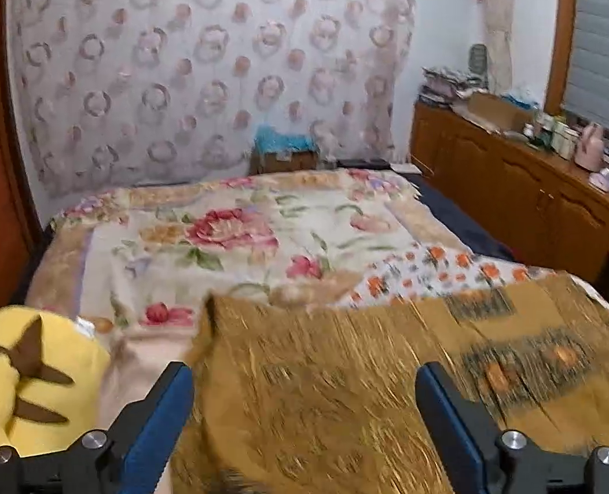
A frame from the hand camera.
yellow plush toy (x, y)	(18, 399)
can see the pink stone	No.
